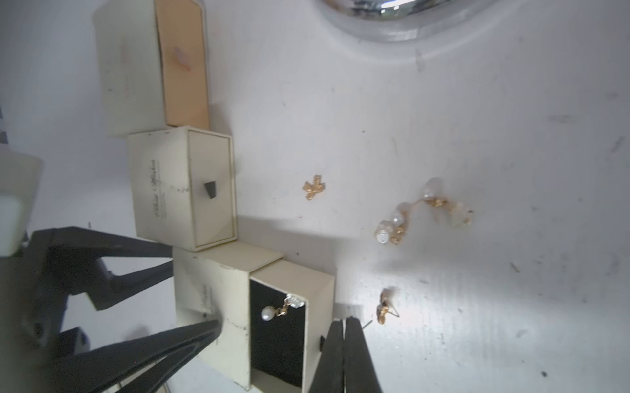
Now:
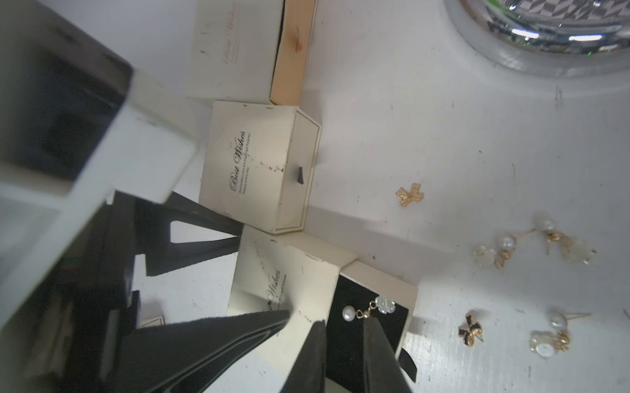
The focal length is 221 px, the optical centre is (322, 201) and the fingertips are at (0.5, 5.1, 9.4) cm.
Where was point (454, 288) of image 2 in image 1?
[366, 270]
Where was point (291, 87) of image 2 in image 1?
[193, 106]
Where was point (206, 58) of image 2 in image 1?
[113, 96]
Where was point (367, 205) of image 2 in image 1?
[282, 205]
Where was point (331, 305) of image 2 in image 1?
[249, 308]
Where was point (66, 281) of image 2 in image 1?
out of view
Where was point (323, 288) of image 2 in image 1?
[239, 294]
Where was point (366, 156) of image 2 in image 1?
[273, 157]
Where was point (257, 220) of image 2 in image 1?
[180, 241]
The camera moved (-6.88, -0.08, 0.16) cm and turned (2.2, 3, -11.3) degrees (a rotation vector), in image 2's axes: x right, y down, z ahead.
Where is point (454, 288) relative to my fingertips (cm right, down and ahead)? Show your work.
In image 1: (366, 270)
Lens distortion: small
With the camera's turn undone = (366, 270) rotated by (-2.2, -3, 11.3) degrees = (339, 285)
Disparity in x = 339 − 454 = -115 px
Pixels from centre = 339 − 322 = 17 px
Depth = (focal length × move right − pixels from centre × move ahead) / disparity = (221 × (-6.88) − 17 × 0.16) / (-115) = (-1520.48 − 2.72) / (-115) = -1523.2 / (-115) = 13.2 cm
Right of the camera ≈ 7.8 cm
Down from the camera ≈ 4.8 cm
Offset = (right, down, depth) − fingertips = (7.8, 4.8, 13.2) − (0.5, 5.1, 9.4) = (7.3, -0.3, 3.8) cm
Would the fingertips close on that exact spot? no
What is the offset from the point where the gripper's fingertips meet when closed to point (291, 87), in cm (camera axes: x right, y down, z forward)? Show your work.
In image 1: (193, 106)
Lens distortion: small
With the camera's turn undone = (193, 106) rotated by (-2.2, -3, 11.3) degrees = (200, 89)
Disparity in x = 200 − 291 = -91 px
Pixels from centre = 200 − 322 = -122 px
Depth = (focal length × move right − pixels from centre × move ahead) / disparity = (221 × (-6.88) − (-122) × 0.16) / (-91) = (-1520.48 − (-19.52)) / (-91) = -1500.96 / (-91) = 16.5 cm
Right of the camera ≈ -2.4 cm
Down from the camera ≈ -8.0 cm
Offset = (right, down, depth) − fingertips = (-2.4, -8.0, 16.5) − (0.5, 5.1, 9.4) = (-2.9, -13.1, 7.1) cm
Would the fingertips close on that exact spot? no
